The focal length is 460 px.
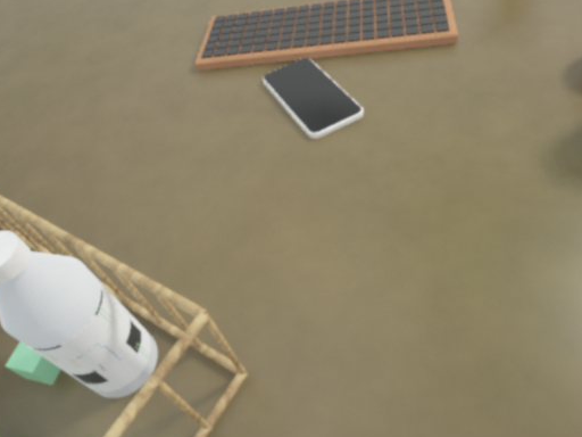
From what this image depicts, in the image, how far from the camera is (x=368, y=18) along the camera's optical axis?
0.653 metres

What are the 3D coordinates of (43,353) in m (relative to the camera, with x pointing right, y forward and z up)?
(-0.169, 0.308, -0.092)

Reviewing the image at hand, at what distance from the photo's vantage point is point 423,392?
34.3cm

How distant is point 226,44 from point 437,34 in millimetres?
290

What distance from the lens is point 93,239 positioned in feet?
1.637

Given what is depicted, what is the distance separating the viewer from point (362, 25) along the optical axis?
0.650 m

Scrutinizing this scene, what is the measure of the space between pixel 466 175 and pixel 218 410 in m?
0.323

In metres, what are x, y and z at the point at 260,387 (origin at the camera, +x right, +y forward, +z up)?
(-0.024, 0.365, -0.136)

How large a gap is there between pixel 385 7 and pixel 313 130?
0.848ft

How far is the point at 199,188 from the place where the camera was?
0.521 m

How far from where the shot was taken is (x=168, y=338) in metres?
0.407

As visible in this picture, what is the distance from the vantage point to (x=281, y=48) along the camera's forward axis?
2.117 feet

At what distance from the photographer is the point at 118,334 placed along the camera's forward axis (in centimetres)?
34.0

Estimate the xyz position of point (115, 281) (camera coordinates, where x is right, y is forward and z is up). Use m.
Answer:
(-0.176, 0.457, -0.064)

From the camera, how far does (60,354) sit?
1.017 ft
